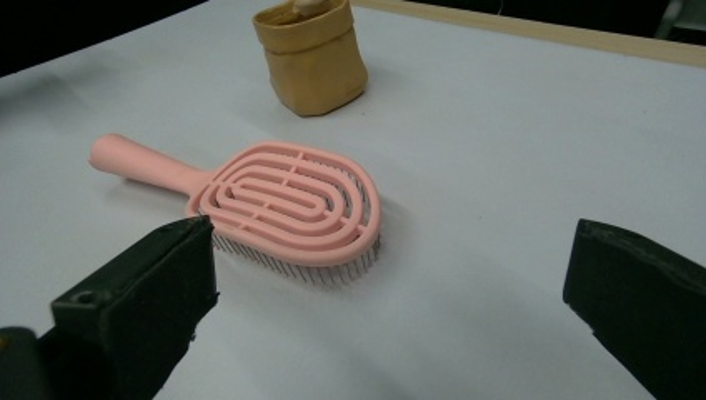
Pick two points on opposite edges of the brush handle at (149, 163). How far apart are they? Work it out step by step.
Real size ≈ 2.3 cm
Edge pixels: (143, 182), (154, 151)
Size in the image = √((154 - 143)² + (182 - 151)²) = 33 px
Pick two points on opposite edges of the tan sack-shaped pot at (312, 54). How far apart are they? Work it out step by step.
Real size ≈ 7.2 cm
Edge pixels: (268, 68), (355, 43)
Size in the image = √((355 - 268)² + (68 - 43)²) = 91 px
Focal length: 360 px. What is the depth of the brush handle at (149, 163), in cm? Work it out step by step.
Distance from the camera = focal length · real size / size in the image = 360 · 2.3 / 33 = 25.1 cm
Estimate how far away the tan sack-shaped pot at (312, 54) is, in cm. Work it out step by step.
Distance from the camera = focal length · real size / size in the image = 360 · 7.2 / 91 = 28.5 cm
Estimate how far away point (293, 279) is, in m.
0.20
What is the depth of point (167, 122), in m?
0.34
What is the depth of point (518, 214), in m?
0.21
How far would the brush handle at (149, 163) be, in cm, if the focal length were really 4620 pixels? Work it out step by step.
Distance from the camera = focal length · real size / size in the image = 4620 · 2.3 / 33 = 322.0 cm
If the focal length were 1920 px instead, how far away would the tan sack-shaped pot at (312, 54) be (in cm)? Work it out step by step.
Distance from the camera = focal length · real size / size in the image = 1920 · 7.2 / 91 = 151.9 cm
